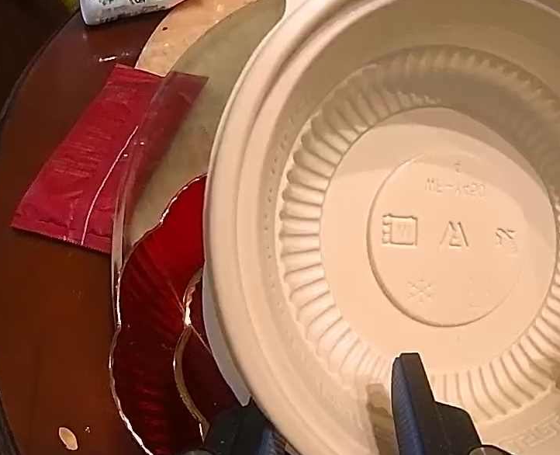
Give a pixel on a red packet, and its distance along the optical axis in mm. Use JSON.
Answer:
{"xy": [107, 157], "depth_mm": 315}

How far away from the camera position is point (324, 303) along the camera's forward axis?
0.13 m

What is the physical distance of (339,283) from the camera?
13.5 centimetres

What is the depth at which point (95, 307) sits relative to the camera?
262mm

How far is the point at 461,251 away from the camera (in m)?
0.14

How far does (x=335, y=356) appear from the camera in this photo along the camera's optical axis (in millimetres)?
125

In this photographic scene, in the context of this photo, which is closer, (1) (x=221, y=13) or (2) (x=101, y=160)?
(2) (x=101, y=160)

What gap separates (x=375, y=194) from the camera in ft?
0.46

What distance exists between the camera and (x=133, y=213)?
0.29 meters

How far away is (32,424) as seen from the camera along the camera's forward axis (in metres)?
0.21

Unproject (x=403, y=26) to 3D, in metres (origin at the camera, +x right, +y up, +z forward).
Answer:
(0.031, 0.054, 0.116)

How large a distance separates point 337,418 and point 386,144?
0.08m

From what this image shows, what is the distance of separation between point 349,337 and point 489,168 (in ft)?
0.23

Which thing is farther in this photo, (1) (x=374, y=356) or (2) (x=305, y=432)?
(1) (x=374, y=356)

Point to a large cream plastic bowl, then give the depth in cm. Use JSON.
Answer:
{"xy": [440, 172], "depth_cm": 14.2}

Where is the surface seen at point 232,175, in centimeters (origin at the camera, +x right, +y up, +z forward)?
(-0.9, 1.0, 9.4)

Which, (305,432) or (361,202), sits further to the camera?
(361,202)

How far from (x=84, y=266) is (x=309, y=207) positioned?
0.645 ft

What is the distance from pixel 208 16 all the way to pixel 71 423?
1.383ft
